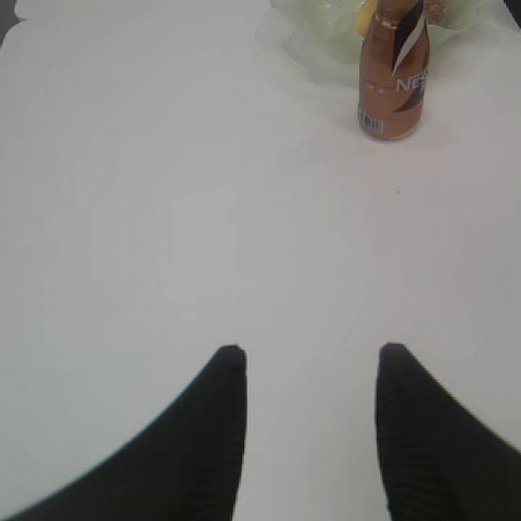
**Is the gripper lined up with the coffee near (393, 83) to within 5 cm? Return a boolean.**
False

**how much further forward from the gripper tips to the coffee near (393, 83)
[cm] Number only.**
35.1

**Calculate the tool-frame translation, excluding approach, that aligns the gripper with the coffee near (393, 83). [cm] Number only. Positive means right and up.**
[6.9, 3.8]

